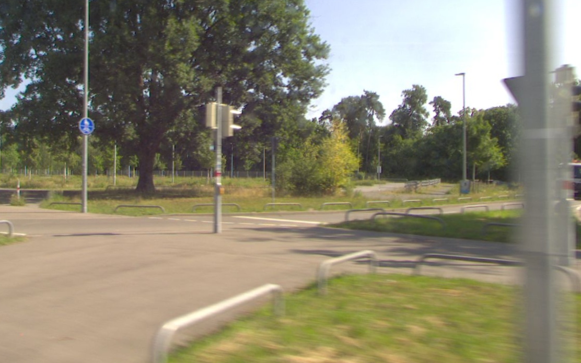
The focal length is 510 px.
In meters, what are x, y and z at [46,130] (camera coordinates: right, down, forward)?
(-16.48, -3.26, 32.60)

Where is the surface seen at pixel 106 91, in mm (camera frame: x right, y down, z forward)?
(-8348, -3925, 22264)

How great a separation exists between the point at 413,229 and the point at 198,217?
7466 millimetres

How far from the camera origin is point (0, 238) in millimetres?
9862

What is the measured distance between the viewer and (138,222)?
51.2 ft

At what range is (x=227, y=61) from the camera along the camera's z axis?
26.8 m

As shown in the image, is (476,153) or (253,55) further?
(476,153)

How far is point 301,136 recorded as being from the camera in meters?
35.0

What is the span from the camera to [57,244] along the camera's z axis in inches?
385

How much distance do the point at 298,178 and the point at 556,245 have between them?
101 feet

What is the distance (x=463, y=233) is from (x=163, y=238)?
787 cm

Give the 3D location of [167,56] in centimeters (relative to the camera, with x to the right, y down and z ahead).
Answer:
(-555, -543, 2245)

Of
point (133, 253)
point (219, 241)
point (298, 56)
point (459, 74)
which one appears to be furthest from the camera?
point (459, 74)

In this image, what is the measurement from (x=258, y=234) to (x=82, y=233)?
4.35 meters

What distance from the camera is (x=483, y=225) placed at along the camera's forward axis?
15394 millimetres

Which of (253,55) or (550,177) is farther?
(253,55)

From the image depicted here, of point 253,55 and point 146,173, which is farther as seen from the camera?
point 146,173

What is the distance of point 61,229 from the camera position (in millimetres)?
12755

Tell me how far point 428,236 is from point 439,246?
198 centimetres

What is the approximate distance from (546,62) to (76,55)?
23.6m

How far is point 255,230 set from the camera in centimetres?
1373

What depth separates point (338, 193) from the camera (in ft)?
108

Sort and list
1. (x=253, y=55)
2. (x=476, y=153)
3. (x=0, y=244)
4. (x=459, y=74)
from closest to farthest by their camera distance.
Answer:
(x=0, y=244)
(x=253, y=55)
(x=459, y=74)
(x=476, y=153)
